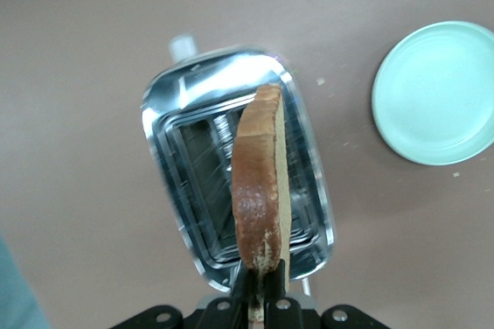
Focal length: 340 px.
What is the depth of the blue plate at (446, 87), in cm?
49.5
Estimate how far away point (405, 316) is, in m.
0.57
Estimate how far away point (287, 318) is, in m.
0.11
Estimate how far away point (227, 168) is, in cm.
33.7
